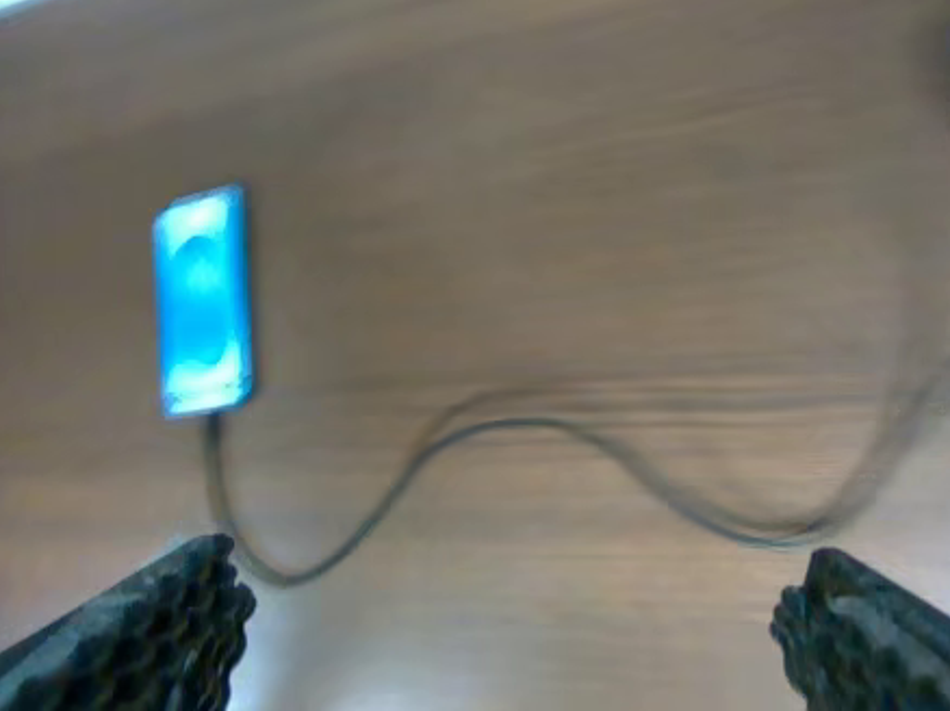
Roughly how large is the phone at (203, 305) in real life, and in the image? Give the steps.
Real size ~ 16.6 cm
Edges: (197, 193), (209, 412)
Size in pixels = sqrt((209 - 197)**2 + (412 - 193)**2) = 219 px
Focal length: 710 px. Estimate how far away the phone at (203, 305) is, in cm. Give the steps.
Distance = focal length * real size / size in pixels = 710 * 16.6 / 219 = 53.8 cm
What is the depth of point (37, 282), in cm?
59.6
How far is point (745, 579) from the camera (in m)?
0.389
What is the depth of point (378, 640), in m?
0.456
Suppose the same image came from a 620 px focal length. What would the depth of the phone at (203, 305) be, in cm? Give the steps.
Distance = focal length * real size / size in pixels = 620 * 16.6 / 219 = 47.0 cm
